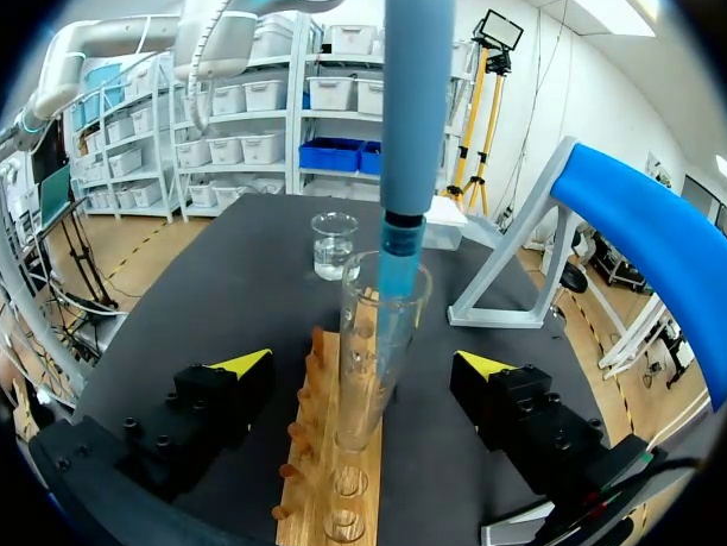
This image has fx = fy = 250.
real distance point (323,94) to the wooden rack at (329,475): 68.9 inches
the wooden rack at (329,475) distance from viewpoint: 5.9 inches
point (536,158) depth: 73.9 inches
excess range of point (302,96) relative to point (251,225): 34.0 inches
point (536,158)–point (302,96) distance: 87.0 inches
